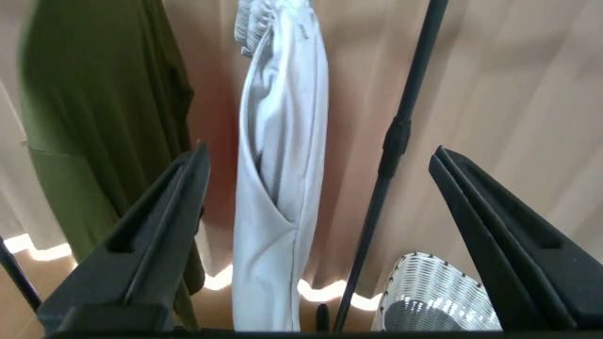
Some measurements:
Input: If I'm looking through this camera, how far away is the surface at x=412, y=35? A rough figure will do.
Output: about 23 inches
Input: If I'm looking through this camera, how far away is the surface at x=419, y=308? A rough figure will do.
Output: about 32 inches
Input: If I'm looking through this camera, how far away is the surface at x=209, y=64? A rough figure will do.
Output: about 25 inches
